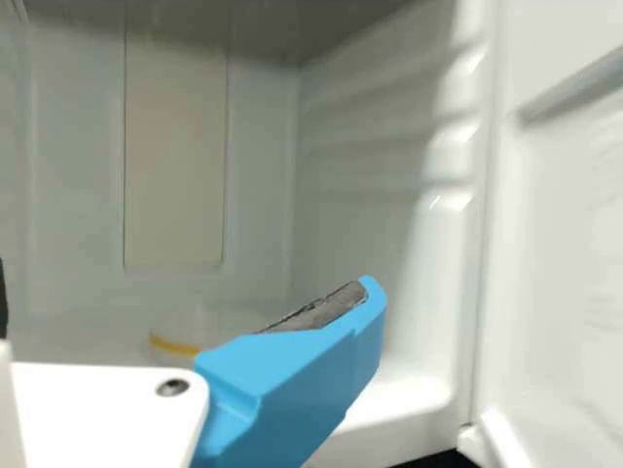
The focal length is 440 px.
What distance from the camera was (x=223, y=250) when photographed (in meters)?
0.477

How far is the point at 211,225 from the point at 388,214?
209 millimetres

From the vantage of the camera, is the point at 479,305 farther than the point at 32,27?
No

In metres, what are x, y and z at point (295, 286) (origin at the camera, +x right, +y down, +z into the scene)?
(-0.018, 0.061, 0.504)

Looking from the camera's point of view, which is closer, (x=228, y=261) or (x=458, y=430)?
(x=458, y=430)

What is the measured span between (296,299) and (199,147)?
0.644 ft

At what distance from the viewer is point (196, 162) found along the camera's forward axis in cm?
45.7

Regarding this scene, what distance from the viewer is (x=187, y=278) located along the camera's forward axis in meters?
0.462

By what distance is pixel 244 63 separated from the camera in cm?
46.4

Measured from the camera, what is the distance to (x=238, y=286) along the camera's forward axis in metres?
0.488

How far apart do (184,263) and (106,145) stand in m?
0.136

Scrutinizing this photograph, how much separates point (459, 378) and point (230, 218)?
0.292 metres

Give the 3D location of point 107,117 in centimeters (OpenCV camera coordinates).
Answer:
(-18.8, -10.7, 40.8)

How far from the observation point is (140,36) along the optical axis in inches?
16.43

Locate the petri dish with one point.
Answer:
(209,326)

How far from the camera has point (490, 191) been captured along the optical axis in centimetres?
26.9

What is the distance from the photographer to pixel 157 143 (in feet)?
1.430
